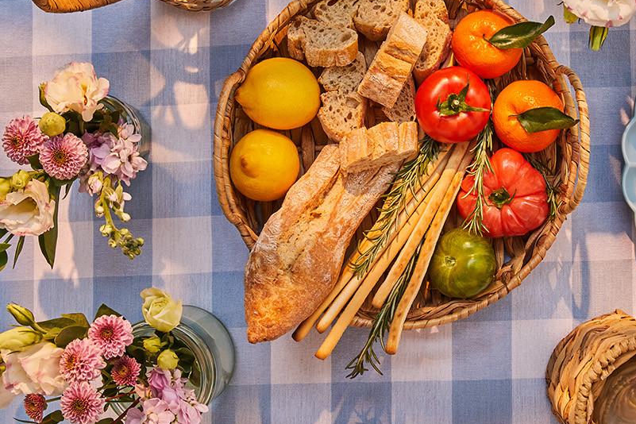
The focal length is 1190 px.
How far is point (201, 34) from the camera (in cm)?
108.3
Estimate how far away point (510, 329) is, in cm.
106.3
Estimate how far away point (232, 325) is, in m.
1.07
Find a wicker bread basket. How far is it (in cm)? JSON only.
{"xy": [314, 138], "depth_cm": 104.2}
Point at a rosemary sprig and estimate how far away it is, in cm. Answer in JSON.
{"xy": [396, 202], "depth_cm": 99.6}
